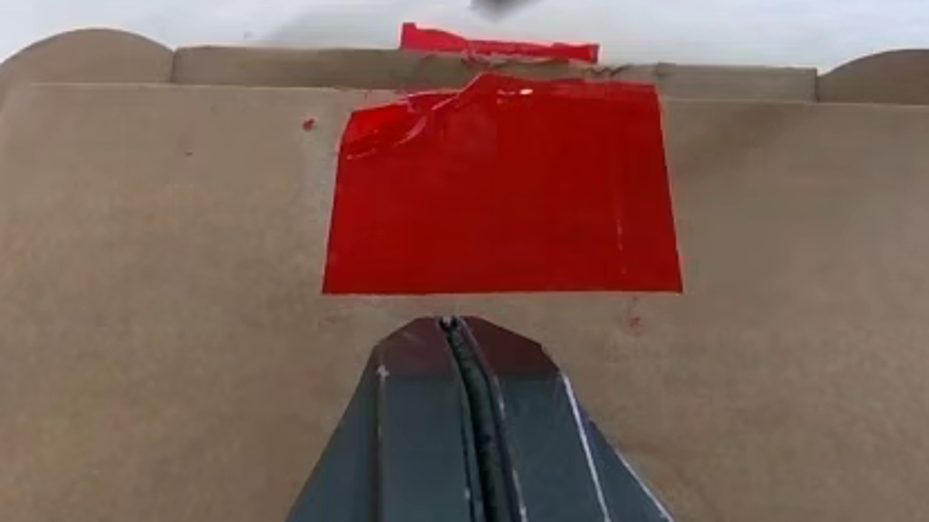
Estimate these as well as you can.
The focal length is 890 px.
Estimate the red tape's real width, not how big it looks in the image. 4.5 centimeters
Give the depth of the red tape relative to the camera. 12.1 centimeters
